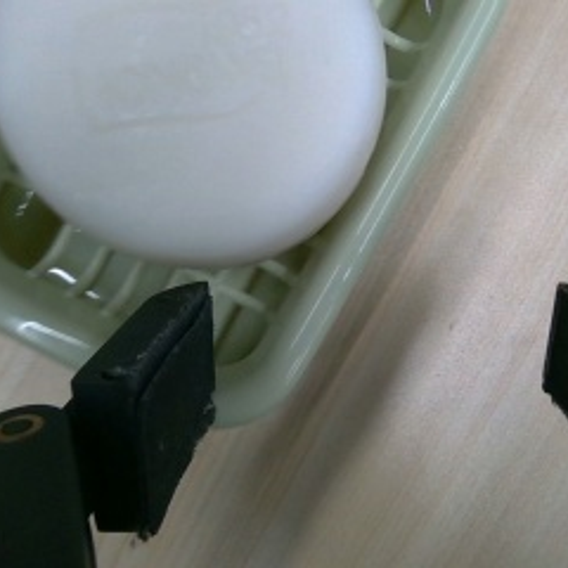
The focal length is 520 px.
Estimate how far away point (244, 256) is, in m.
0.094
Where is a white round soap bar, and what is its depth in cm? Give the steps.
Position in the image: (188, 112)
Endpoints: (1, 132), (377, 132)
Apparent size = 377 - 1 = 376 px
True size ≈ 6.5 cm
Distance from the camera = focal length · true size / apparent size = 520 · 6.5 / 376 = 9.0 cm
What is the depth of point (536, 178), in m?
0.138
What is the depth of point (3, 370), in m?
0.132
